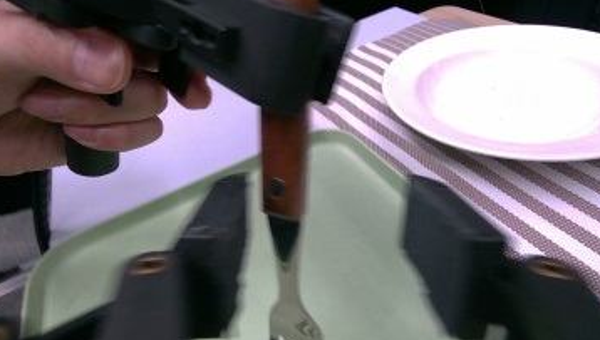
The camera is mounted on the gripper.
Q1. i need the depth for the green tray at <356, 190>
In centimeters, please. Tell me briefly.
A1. From the lens, the green tray at <356, 190> is about 27.9 cm away.

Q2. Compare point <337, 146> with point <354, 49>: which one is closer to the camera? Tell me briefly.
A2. Between point <354, 49> and point <337, 146>, the nearer to the camera turns out to be point <337, 146>.

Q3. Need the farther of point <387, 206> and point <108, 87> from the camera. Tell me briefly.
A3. For point <387, 206> versus point <108, 87>, the deeper object is point <387, 206>.

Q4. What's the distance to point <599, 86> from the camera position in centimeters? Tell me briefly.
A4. In camera coordinates, point <599, 86> has a depth of 30.2 cm.

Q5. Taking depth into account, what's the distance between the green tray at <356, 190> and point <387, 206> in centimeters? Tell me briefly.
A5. The Euclidean distance from the green tray at <356, 190> to point <387, 206> measures 2.9 cm.

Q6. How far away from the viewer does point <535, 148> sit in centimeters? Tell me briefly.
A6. The range from the camera to point <535, 148> is 24.6 cm.

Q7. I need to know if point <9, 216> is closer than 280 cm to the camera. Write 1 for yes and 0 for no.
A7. 1

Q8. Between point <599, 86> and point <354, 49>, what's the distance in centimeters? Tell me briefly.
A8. The segment joining point <599, 86> and point <354, 49> has a length of 25.6 cm.

